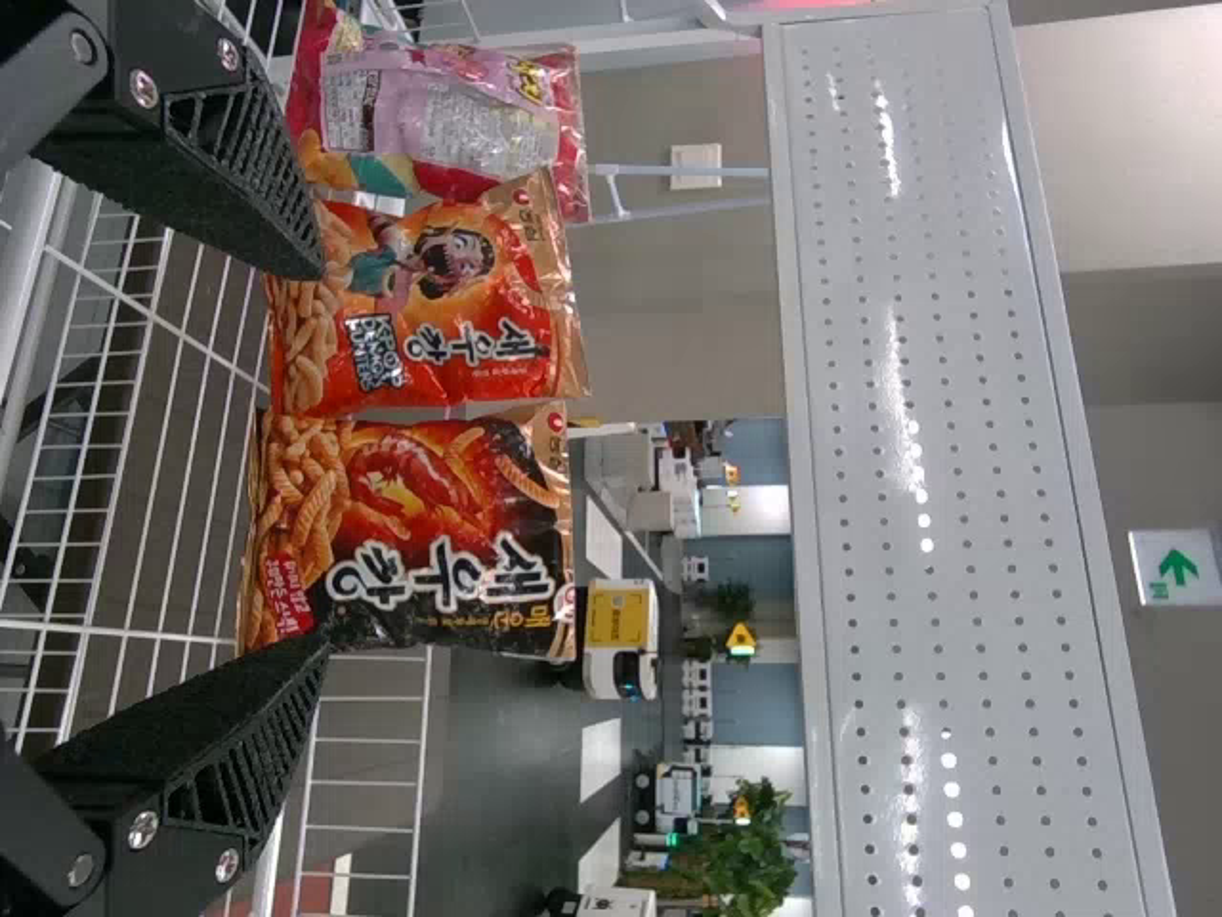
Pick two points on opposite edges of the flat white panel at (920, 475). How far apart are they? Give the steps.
Actual size ≈ 19.6 cm
Endpoints: (791, 496), (1089, 448)
Size in pixels = √((1089 − 791)² + (496 − 448)²) = 302 px
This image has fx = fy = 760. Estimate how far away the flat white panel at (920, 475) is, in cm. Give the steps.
Depth = focal length × actual size / size in pixels = 760 × 19.6 / 302 = 49.3 cm
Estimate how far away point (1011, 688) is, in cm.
44.8
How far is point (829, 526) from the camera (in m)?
0.489
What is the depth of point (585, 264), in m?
1.745
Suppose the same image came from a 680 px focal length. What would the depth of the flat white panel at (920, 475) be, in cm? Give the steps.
Depth = focal length × actual size / size in pixels = 680 × 19.6 / 302 = 44.1 cm
